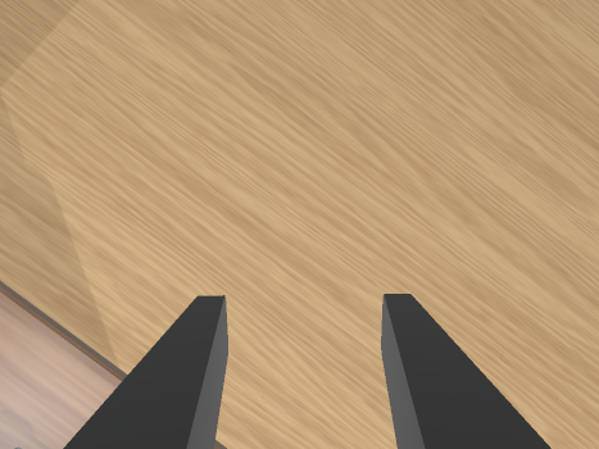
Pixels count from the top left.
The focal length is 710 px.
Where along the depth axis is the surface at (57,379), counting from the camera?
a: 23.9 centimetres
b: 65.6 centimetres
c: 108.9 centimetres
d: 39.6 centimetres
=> d
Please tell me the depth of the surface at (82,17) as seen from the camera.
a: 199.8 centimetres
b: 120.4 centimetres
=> b
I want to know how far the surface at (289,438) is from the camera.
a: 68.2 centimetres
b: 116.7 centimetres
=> b
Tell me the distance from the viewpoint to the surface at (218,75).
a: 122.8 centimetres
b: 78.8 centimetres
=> a
